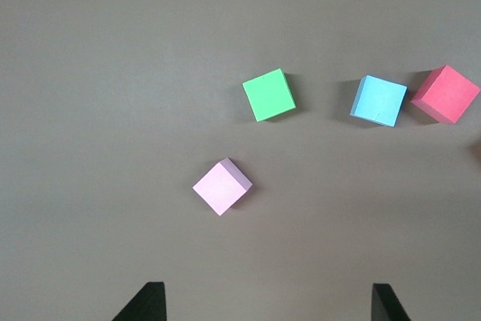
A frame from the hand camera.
1. Determine if the pink cube at (224, 184) is positioned left of the end effector. (yes/no)
yes
2. Which direction, left or right, aligns the end effector with the green block? Tell me briefly.
Confirmed: left.
3. How far forward, along the gripper's axis, is the pink cube at (224, 184) from the tips of the jaws (mm)? Tell me briefly.
377 millimeters forward.
4. In the wrist cam, what up/down offset separates the end effector's pointing axis from the pink cube at (224, 184) (mm)? Tell me briefly.
Target offset 8 millimeters up.
